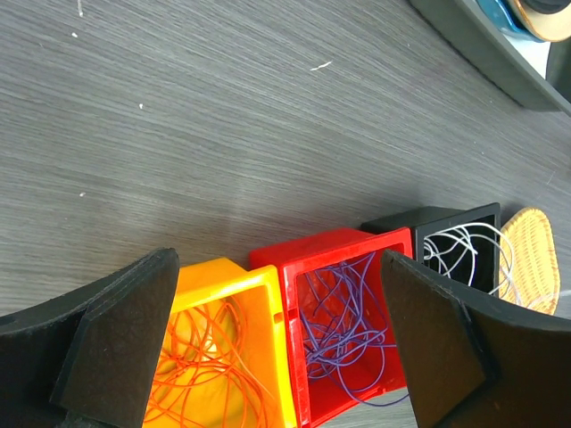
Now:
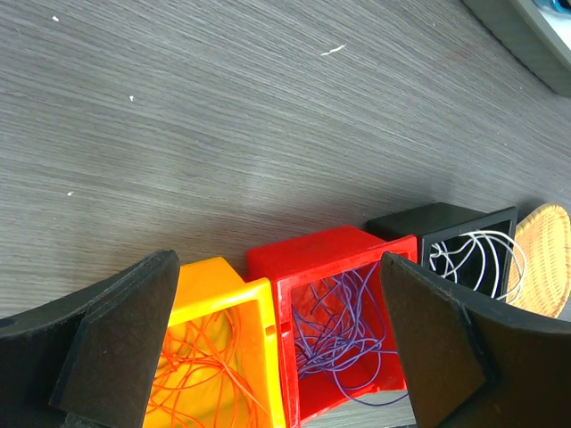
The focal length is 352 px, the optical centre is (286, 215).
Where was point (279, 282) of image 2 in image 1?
[285, 268]
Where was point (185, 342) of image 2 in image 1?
[191, 345]
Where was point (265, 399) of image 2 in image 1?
[275, 391]
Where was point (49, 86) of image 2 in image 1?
[66, 94]
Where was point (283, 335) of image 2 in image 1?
[290, 323]
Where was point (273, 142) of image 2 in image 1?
[270, 148]
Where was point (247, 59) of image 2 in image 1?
[245, 72]
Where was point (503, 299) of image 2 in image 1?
[496, 293]
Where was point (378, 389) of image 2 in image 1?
[384, 390]
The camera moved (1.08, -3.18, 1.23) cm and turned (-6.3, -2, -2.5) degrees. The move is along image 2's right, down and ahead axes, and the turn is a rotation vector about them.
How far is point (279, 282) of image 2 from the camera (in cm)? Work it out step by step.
Match in image 1: (285, 268)
Lens distortion: small
Without the rotation = (285, 268) rotated by (6.3, 2, 2.5) degrees = (296, 229)
Shift in y = 229 - 282 = -53 px
Pixels from centre = 229 - 215 = 14 px
Depth = (focal length * move down - pixels from centre * move ahead) / shift = (352 * (-3.18) - 14 * 1.23) / (-53) = (-1119.36 - 17.22) / (-53) = -1136.58 / (-53) = 21.4 cm
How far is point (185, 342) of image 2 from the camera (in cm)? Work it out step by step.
Match in image 1: (191, 345)
Lens distortion: small
Without the rotation = (191, 345) rotated by (6.3, 2, 2.5) degrees = (202, 298)
Shift in y = 298 - 342 = -44 px
Pixels from centre = 298 - 215 = 83 px
Depth = (focal length * move down - pixels from centre * move ahead) / shift = (352 * (-3.18) - 83 * 1.23) / (-44) = (-1119.36 - 102.09) / (-44) = -1221.45 / (-44) = 27.8 cm
